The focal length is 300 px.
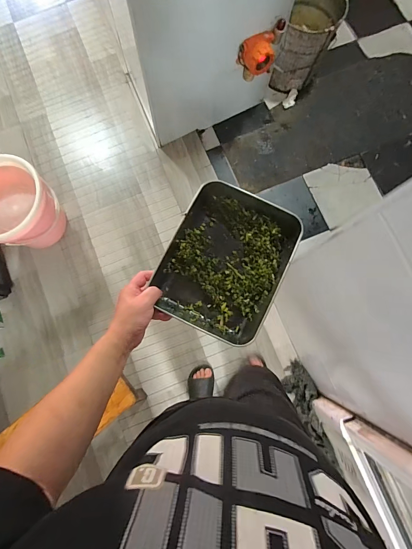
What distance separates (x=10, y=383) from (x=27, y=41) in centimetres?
174.5

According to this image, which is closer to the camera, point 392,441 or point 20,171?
point 392,441

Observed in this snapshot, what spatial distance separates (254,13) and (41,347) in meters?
1.470

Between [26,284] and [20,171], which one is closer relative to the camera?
[20,171]

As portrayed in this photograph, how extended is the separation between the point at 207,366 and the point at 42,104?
1562 millimetres

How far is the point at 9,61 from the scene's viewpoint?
4.998 feet

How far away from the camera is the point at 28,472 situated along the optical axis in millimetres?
312

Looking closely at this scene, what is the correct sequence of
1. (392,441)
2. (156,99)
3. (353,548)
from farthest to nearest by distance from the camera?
1. (156,99)
2. (392,441)
3. (353,548)

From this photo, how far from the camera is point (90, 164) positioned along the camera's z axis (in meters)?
1.444

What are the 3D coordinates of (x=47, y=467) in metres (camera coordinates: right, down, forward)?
(-0.180, 0.218, 0.327)

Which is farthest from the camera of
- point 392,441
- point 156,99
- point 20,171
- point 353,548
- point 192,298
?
point 20,171

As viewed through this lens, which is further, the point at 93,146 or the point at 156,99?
the point at 93,146

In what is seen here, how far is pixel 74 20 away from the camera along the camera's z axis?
4.979ft

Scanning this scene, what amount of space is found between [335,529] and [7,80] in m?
2.107

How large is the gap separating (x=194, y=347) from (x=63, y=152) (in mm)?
1142

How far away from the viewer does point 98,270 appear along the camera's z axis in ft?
4.409

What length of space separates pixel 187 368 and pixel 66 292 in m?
0.634

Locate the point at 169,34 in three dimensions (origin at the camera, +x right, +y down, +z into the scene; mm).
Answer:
(-108, -693, 856)

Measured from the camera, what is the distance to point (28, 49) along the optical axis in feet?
5.004

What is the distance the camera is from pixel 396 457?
2.479 feet

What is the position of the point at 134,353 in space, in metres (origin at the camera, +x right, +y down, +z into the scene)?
(-0.313, 0.340, 1.283)

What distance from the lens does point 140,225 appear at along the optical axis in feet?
4.464

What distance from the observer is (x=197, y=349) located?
4.228 ft
